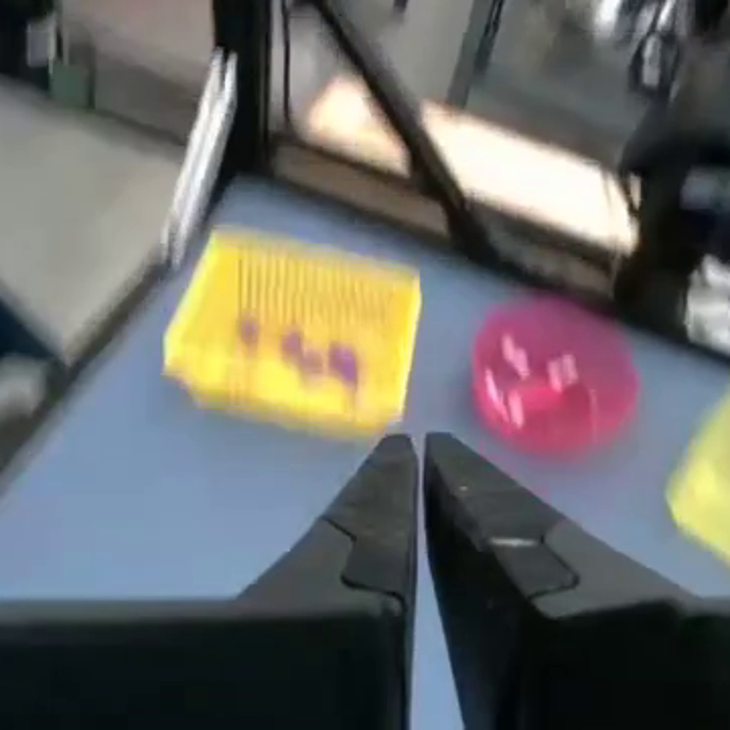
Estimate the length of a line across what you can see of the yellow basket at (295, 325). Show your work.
Actual size ≈ 12.3 cm
Opposite edges: (273, 418), (312, 248)
Apparent size = √((312 − 273)² + (418 − 248)²) = 174 px
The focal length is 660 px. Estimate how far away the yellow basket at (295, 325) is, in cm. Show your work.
Depth = focal length × actual size ÷ apparent size = 660 × 12.3 ÷ 174 = 46.7 cm
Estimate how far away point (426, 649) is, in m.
0.382
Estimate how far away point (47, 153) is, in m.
1.738
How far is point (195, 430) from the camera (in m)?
0.448
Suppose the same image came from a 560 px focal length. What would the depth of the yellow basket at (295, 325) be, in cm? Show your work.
Depth = focal length × actual size ÷ apparent size = 560 × 12.3 ÷ 174 = 39.6 cm
